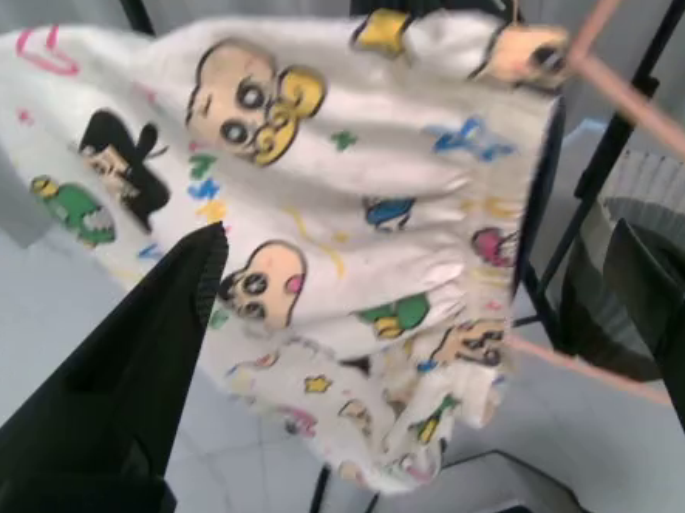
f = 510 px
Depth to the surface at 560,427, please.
1.19 m
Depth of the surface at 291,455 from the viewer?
1.21 m
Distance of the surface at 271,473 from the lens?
1.19 m
